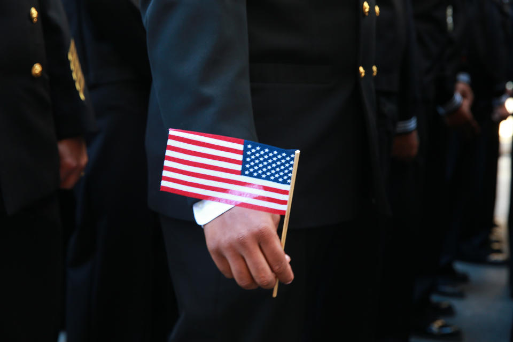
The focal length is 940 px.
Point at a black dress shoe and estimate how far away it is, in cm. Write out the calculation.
Pixel: (449, 290)
Edges: (435, 288), (464, 294)
Size in pixels = sqrt((464 - 435)^2 + (294 - 288)^2) = 30 px
True size ≈ 10.8 cm
Distance = focal length * true size / size in pixels = 940 * 10.8 / 30 = 338.4 cm
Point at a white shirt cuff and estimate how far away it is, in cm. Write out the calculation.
Pixel: (209, 210)
Edges: (194, 214), (234, 206)
Size in pixels = sqrt((234 - 194)^2 + (214 - 206)^2) = 41 px
True size ≈ 5.6 cm
Distance = focal length * true size / size in pixels = 940 * 5.6 / 41 = 128.4 cm
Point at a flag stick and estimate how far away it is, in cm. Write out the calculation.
Pixel: (288, 211)
Edges: (273, 297), (298, 150)
Size in pixels = sqrt((298 - 273)^2 + (297 - 150)^2) = 149 px
True size ≈ 20.7 cm
Distance = focal length * true size / size in pixels = 940 * 20.7 / 149 = 130.6 cm
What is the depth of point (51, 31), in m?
1.786
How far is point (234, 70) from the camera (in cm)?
131.2
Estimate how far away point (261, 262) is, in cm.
122.0
